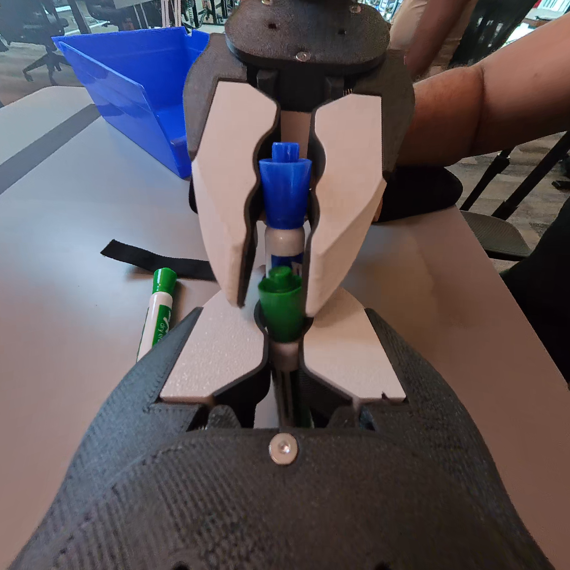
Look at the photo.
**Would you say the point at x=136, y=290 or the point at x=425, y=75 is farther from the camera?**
The point at x=425, y=75

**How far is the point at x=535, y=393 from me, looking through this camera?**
About 0.173 m

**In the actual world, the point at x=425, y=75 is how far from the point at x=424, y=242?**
About 0.994 m

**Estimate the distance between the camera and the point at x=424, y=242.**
About 0.265 m

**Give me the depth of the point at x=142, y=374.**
About 0.069 m

